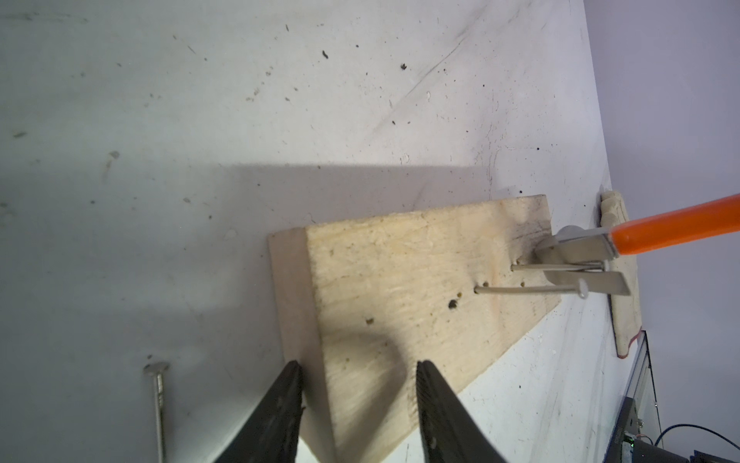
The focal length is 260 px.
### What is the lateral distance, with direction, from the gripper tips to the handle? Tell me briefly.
Roughly 15.2 centimeters to the right.

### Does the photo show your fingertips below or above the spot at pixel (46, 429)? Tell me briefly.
In the photo, the fingertips are above the spot at pixel (46, 429).

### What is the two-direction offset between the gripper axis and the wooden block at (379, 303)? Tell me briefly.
Move 0.5 centimeters to the right and 2.1 centimeters up.

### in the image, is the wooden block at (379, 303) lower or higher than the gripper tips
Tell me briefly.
The wooden block at (379, 303) is higher in the image.

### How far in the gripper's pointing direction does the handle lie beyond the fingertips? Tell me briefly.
Something like 6.1 centimeters.

